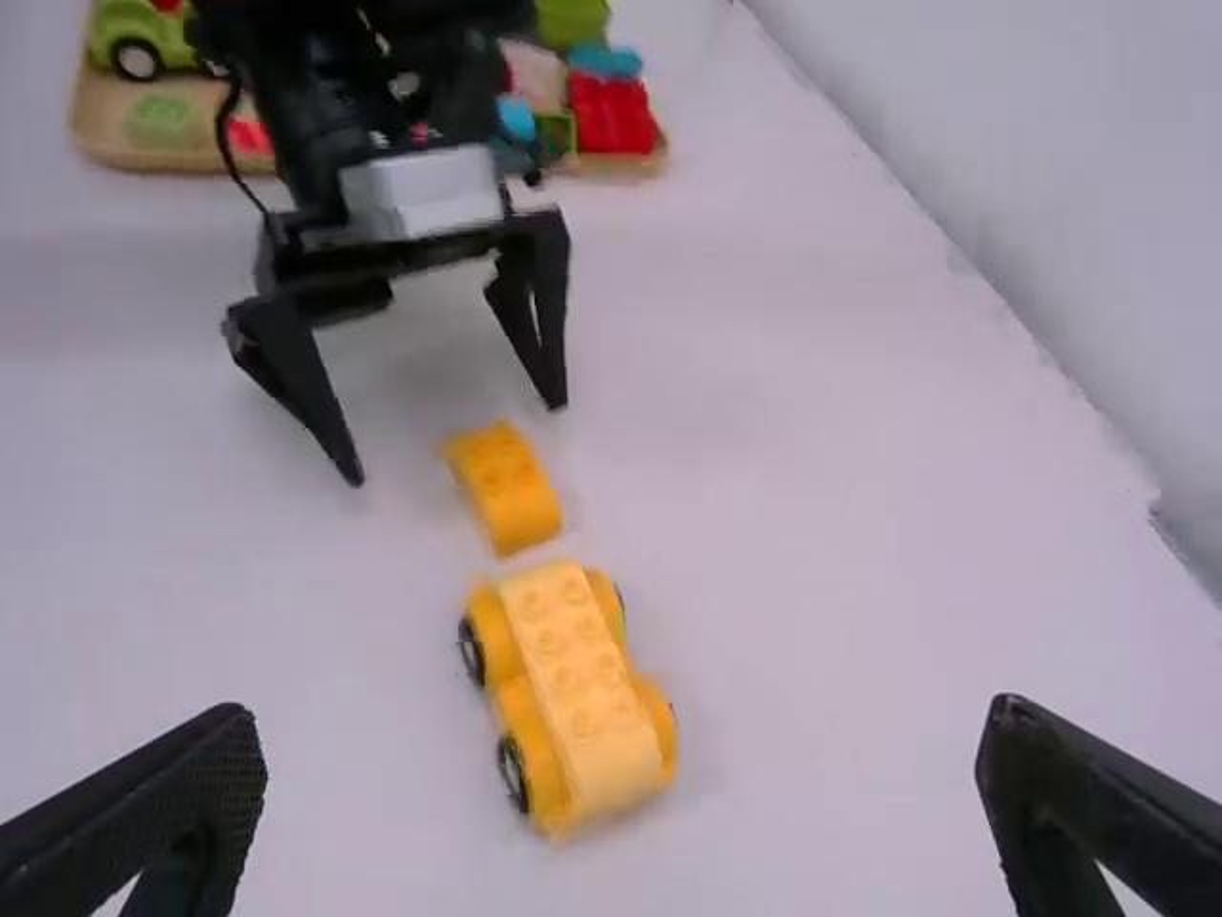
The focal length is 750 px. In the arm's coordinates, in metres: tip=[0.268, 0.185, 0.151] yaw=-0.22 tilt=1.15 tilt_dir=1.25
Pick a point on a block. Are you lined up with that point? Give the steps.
Block: at (506, 488)
Spot straight below the gripper: below the picture
Gap right in the picture ≈ -0.013 m
Gap up in the picture ≈ 0.164 m
Picture right, in the arm's axes = (cos(yaw), sin(yaw)) = (cos(-0.22), sin(-0.22)) = (0.976, -0.218)
Picture up, in the arm's axes = (-sin(yaw), cos(yaw)) = (0.218, 0.976)
Move = gap right × picture right + gap up × picture up = -0.013 × (0.976, -0.218) + 0.164 × (0.218, 0.976) = (0.023, 0.163) m
Target = tip + move = (0.268, 0.185) + (0.023, 0.163) = (0.291, 0.348) m
Distance to move = √(0.023² + 0.163²) = 0.165 m
Lined up (within 0.02 m)? 0.165 ≥ 0.02, so no
